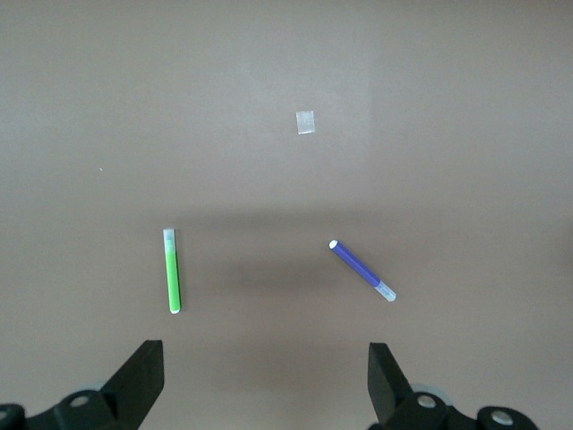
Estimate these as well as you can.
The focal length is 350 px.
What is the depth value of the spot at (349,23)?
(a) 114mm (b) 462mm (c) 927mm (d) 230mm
b
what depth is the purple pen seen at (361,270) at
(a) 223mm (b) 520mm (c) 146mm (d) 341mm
b
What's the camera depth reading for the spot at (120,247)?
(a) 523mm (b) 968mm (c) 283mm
a
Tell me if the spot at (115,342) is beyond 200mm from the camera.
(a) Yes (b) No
a
